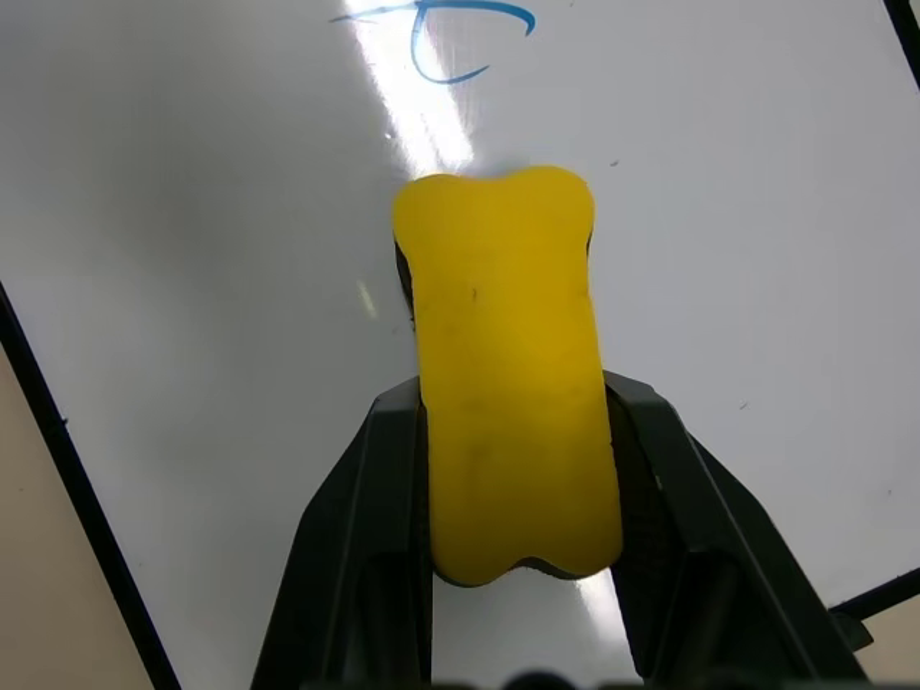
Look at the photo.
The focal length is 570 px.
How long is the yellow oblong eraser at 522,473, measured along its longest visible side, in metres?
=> Around 0.057 m long.
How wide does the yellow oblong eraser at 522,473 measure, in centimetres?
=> Roughly 2.6 cm.
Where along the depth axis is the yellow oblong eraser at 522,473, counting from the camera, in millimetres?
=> Close to 77 mm.
